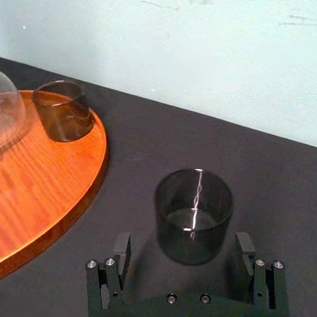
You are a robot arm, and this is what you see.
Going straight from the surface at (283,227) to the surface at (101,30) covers 39.8 cm.
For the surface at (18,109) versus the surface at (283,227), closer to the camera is the surface at (283,227).
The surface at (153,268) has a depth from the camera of 22.6 cm.
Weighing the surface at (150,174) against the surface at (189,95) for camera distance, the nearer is the surface at (150,174).
